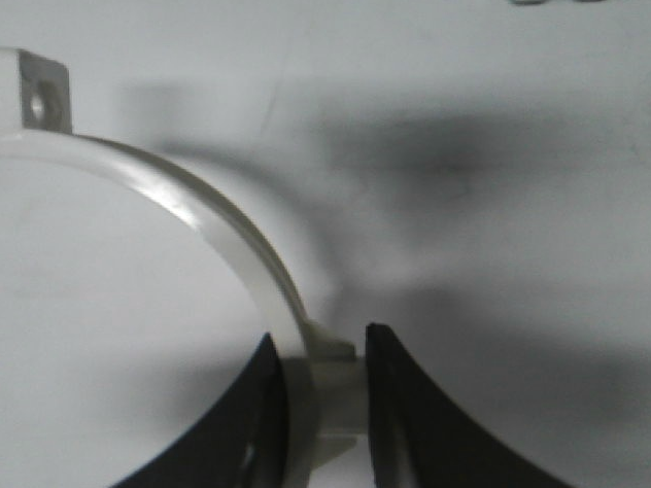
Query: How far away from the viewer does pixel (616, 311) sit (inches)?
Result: about 6.2 inches
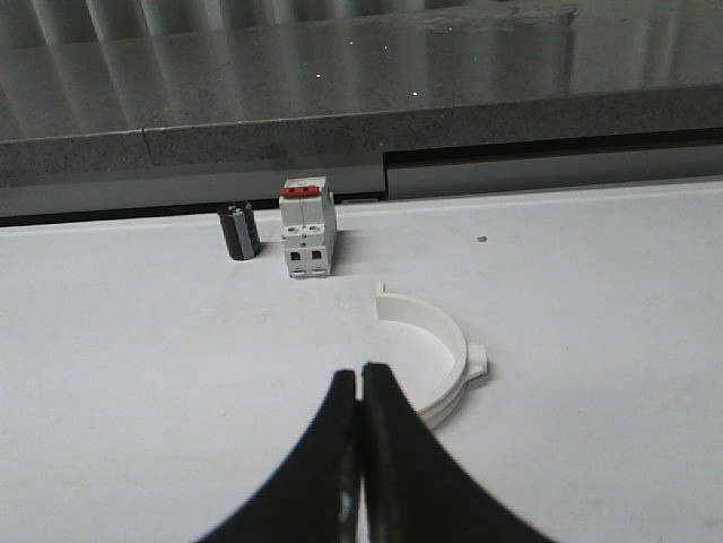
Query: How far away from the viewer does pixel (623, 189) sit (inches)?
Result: about 21.4 inches
